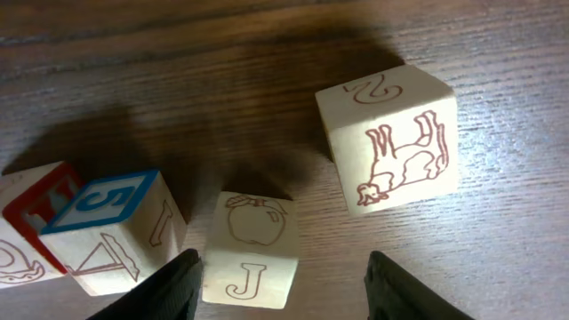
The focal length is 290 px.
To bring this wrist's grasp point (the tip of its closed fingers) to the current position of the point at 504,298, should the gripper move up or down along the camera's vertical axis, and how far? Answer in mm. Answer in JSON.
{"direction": "down", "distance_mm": 40}

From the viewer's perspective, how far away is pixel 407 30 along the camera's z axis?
85 mm

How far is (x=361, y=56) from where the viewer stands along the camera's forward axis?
8.9 centimetres

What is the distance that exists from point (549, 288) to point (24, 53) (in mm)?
247

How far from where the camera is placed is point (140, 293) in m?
0.06

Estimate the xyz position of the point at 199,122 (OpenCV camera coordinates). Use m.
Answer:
(-0.028, -0.013, 0.100)

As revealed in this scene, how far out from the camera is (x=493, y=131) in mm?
103

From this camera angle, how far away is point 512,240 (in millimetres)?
131

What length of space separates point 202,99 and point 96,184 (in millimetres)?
53

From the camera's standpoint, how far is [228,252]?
90mm

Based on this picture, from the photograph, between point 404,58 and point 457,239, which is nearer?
point 404,58

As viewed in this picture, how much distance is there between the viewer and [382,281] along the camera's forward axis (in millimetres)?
79

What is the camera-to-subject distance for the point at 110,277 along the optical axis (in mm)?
95

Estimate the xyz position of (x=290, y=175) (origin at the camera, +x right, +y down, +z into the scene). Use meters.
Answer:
(0.003, 0.006, 0.111)

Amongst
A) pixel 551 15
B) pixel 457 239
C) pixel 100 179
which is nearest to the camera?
pixel 551 15

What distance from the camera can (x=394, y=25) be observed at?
0.09 meters

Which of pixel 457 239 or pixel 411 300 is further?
pixel 457 239

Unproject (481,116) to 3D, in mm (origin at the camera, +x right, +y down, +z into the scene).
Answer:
(69, -15, 99)

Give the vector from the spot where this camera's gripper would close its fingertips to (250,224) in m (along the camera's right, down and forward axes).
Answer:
(-0.011, -0.012, 0.005)

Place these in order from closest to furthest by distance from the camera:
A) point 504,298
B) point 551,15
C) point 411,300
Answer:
point 411,300 < point 551,15 < point 504,298

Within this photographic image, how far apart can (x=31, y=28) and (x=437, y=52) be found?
12.2 centimetres

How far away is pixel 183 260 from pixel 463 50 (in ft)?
0.35

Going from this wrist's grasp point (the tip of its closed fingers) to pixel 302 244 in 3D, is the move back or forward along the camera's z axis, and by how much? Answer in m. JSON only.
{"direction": "forward", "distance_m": 0.035}

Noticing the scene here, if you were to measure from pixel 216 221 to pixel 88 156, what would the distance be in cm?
5.5

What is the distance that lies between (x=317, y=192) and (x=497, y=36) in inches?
3.05

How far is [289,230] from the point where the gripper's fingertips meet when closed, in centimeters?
1.2

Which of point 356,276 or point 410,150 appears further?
point 356,276
